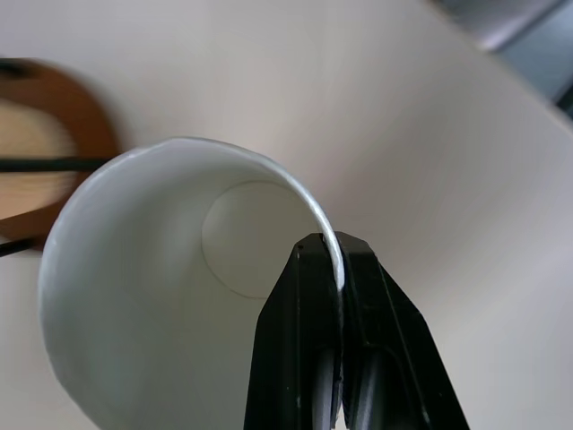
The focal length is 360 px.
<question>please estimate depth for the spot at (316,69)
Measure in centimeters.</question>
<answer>19</answer>
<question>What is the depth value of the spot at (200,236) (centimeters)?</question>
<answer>16</answer>
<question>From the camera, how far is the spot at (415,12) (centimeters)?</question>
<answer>18</answer>
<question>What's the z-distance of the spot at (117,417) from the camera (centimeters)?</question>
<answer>8</answer>
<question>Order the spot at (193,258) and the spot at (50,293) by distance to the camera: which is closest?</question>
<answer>spot at (50,293)</answer>
